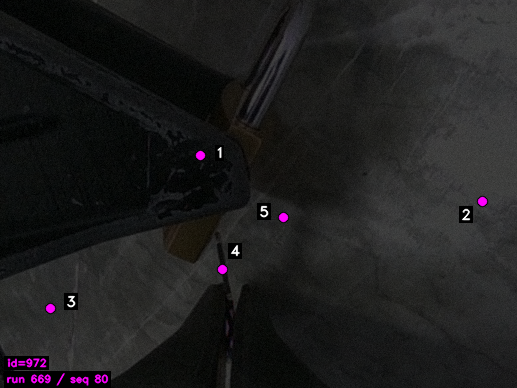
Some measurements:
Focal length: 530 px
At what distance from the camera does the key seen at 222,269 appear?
159mm
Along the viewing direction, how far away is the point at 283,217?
135mm
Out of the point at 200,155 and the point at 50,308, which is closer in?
the point at 200,155
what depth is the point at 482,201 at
95mm
